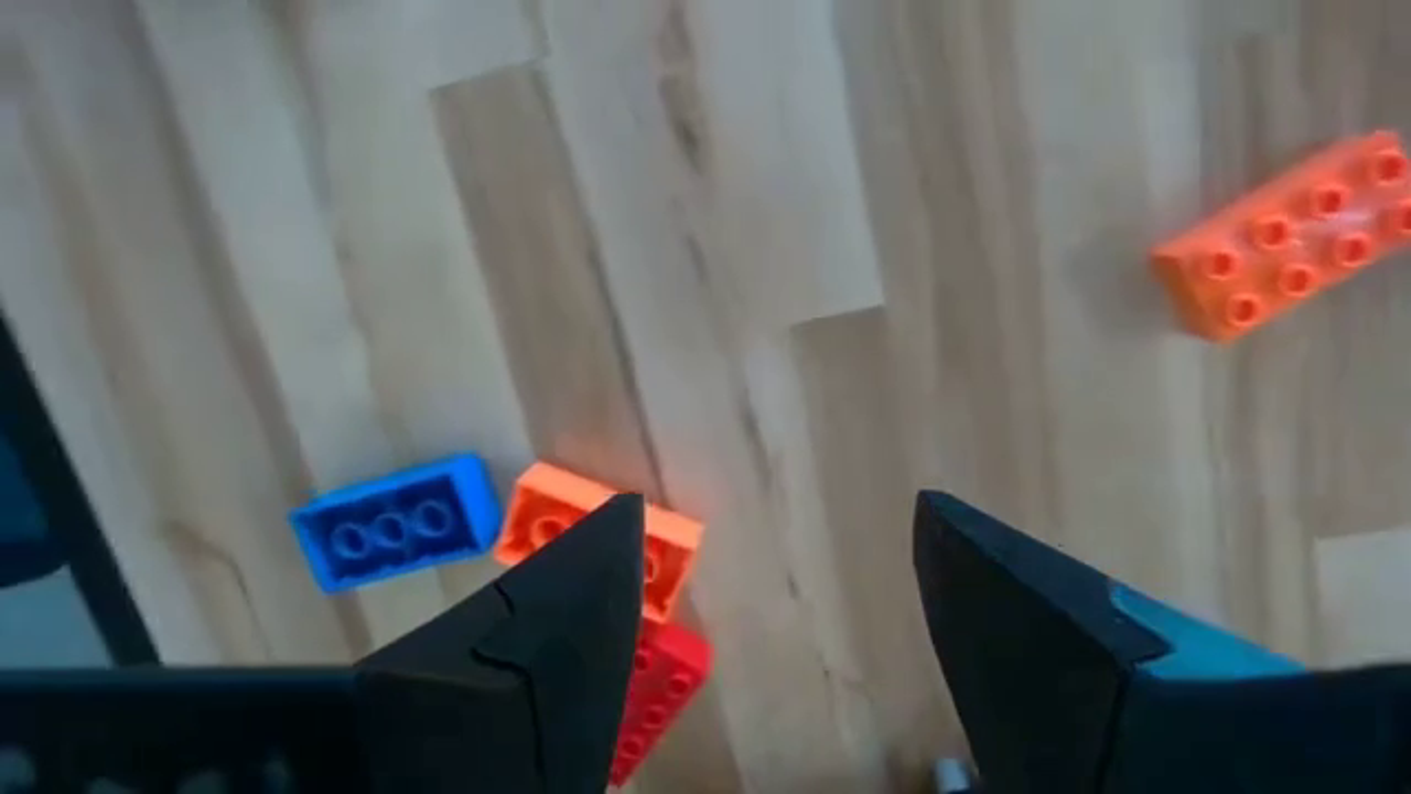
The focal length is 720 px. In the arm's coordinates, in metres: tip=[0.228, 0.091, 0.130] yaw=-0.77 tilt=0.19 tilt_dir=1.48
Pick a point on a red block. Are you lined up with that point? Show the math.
Red block: pixel (673, 649)
Where the gripper would land: (799, 365)
Offset right in the image ≈ -0.043 m
Offset up in the image ≈ -0.103 m
Image right, in the arm's axes = (cos(yaw), sin(yaw)) = (cos(-0.77), sin(-0.77)) = (0.718, -0.696)
Image up, in the arm's axes = (-sin(yaw), cos(yaw)) = (0.696, 0.718)
Move = offset right · image right + offset up · image up = -0.043 · (0.718, -0.696) + (-0.103) · (0.696, 0.718) = (-0.103, -0.044) m
Target = tip + move = (0.228, 0.091) + (-0.103, -0.044) = (0.125, 0.047) m
Distance to move = √((-0.103)² + (-0.044)²) = 0.112 m
Lined up (within 0.02 m)? 0.112 ≥ 0.02, so no
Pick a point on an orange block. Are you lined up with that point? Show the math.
Orange block: pixel (1319, 221)
Where the gripper would land: (799, 365)
Offset right in the image ≈ 0.149 m
Offset up in the image ≈ 0.048 m
Image right, in the arm's axes = (cos(yaw), sin(yaw)) = (cos(-0.77), sin(-0.77)) = (0.718, -0.696)
Image up, in the arm's axes = (-sin(yaw), cos(yaw)) = (0.696, 0.718)
Move = offset right · image right + offset up · image up = 0.149 · (0.718, -0.696) + 0.048 · (0.696, 0.718) = (0.140, -0.069) m
Target = tip + move = (0.228, 0.091) + (0.140, -0.069) = (0.368, 0.022) m
Distance to move = √(0.140² + (-0.069)²) = 0.156 m
Lined up (within 0.02 m)? 0.156 ≥ 0.02, so no
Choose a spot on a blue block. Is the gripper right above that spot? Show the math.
Blue block: pixel (393, 526)
Where the gripper would land: (799, 365)
Offset right in the image ≈ -0.143 m
Offset up in the image ≈ -0.058 m
Image right, in the arm's axes = (cos(yaw), sin(yaw)) = (cos(-0.77), sin(-0.77)) = (0.718, -0.696)
Image up, in the arm's axes = (-sin(yaw), cos(yaw)) = (0.696, 0.718)
Move = offset right · image right + offset up · image up = -0.143 · (0.718, -0.696) + (-0.058) · (0.696, 0.718) = (-0.143, 0.058) m
Target = tip + move = (0.228, 0.091) + (-0.143, 0.058) = (0.085, 0.149) m
Distance to move = √((-0.143)² + 0.058²) = 0.154 m
Lined up (within 0.02 m)? 0.154 ≥ 0.02, so no
